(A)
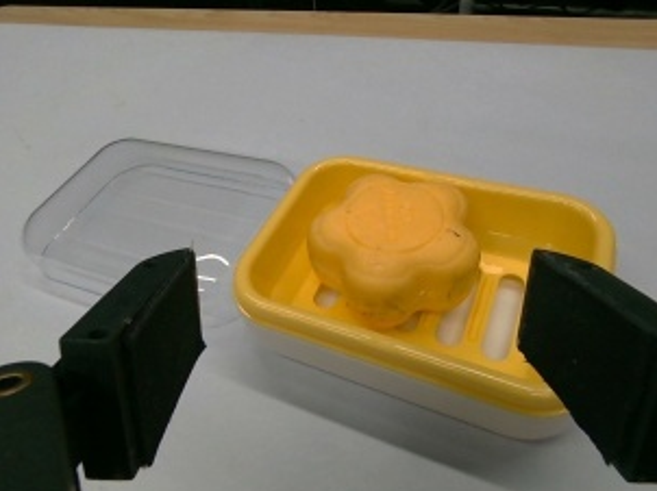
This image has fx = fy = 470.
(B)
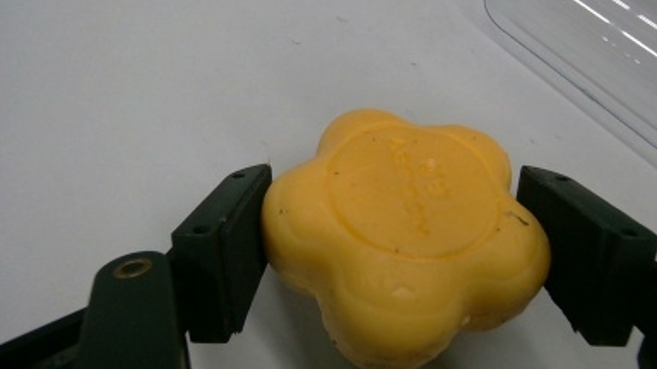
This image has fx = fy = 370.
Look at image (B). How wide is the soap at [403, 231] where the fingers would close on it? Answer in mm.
53
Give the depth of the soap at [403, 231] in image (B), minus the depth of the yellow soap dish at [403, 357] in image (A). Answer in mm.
-81
